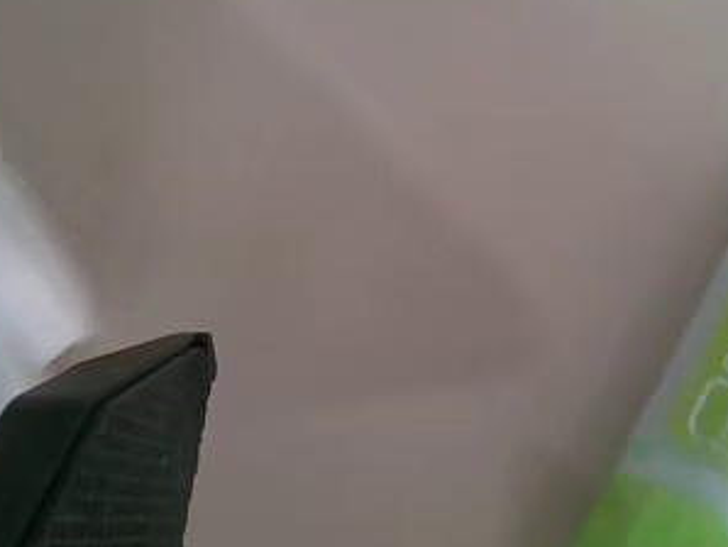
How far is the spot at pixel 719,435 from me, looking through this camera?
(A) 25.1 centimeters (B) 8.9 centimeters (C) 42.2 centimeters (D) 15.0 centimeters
D
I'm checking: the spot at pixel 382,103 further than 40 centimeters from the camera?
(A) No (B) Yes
A
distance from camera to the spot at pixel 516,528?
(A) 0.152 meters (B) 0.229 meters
A
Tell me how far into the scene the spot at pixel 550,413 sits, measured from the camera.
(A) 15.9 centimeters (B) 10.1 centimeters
A
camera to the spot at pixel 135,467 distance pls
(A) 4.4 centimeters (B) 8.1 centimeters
B
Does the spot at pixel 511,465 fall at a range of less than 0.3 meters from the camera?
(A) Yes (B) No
A
